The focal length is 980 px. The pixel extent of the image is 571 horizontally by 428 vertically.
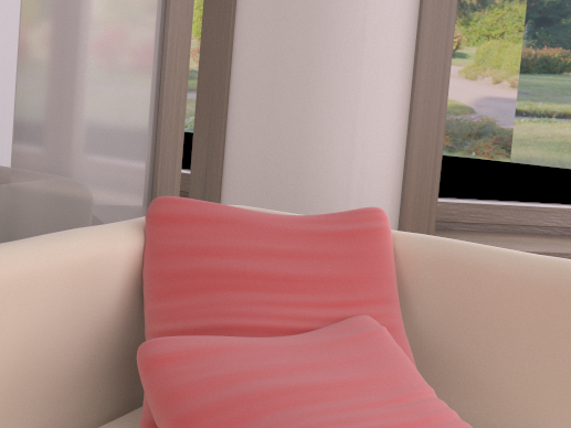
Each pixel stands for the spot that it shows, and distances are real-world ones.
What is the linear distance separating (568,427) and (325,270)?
1.66 ft

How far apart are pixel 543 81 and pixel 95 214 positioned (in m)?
2.28

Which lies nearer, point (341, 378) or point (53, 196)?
point (341, 378)

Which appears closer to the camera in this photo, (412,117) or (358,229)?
(358,229)

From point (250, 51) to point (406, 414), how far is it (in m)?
2.12

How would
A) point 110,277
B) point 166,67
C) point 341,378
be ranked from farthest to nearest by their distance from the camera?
point 166,67
point 110,277
point 341,378

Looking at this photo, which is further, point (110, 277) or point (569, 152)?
point (569, 152)

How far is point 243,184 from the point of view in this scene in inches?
136

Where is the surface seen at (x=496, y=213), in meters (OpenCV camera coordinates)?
(0.80, -0.01, 3.80)

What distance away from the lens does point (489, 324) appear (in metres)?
1.83

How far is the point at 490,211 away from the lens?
379 centimetres

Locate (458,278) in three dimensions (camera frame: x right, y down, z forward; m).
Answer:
(0.32, 0.12, 1.84)

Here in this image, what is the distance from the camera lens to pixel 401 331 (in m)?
1.77

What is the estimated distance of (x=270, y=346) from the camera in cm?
154

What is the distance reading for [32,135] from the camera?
5.97 feet

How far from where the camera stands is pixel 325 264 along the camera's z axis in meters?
1.78

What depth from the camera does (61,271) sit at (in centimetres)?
155

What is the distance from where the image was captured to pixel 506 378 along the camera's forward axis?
1826 mm

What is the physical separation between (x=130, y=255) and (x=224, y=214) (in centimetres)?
19

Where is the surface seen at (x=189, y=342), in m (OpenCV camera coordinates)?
(-0.15, 0.19, 1.49)

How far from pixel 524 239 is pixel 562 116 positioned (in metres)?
0.52

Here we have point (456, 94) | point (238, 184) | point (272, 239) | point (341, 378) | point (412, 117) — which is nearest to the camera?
point (341, 378)

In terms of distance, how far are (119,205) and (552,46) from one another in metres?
2.23
